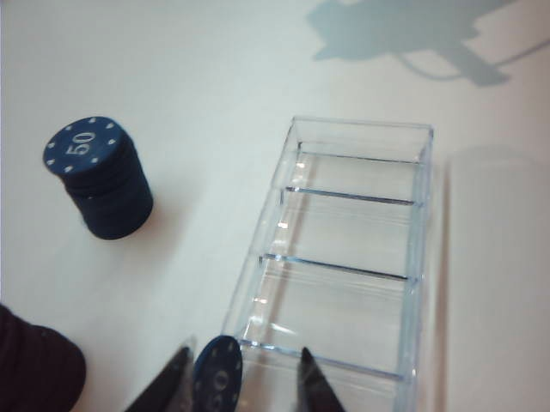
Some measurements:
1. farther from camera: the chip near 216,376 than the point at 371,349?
No.
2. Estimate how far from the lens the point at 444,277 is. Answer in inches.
7.1
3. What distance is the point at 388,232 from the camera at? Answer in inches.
7.8
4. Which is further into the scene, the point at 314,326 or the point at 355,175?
point at 355,175
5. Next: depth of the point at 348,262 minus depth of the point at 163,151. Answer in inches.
-2.5
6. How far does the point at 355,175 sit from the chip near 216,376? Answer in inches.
5.1
